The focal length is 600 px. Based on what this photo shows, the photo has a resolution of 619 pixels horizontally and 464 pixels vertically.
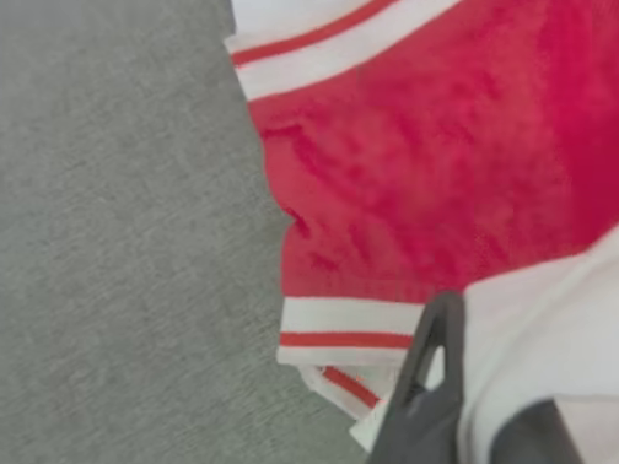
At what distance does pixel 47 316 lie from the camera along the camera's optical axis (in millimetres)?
252

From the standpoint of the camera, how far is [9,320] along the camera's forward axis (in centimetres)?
26.0

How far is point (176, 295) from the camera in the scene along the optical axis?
0.751 ft

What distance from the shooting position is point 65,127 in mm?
269

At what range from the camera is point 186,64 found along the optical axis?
0.816 feet

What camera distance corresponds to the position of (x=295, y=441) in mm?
200

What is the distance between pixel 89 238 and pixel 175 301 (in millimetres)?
47

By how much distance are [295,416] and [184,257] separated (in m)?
0.07

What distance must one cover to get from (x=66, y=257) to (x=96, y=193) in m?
0.03

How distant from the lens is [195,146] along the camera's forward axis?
0.24 metres

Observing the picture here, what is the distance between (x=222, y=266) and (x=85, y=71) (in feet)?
0.36

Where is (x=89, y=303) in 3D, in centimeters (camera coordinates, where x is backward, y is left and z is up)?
(-24.5, 7.7, -2.6)

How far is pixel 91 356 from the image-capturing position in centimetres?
24.0

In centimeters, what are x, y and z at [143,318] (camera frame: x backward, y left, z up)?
(-23.3, 5.6, -3.0)

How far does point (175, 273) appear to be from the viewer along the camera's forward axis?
0.758 feet

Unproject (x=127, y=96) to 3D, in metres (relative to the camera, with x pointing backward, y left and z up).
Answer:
(-0.258, 0.069, 0.053)
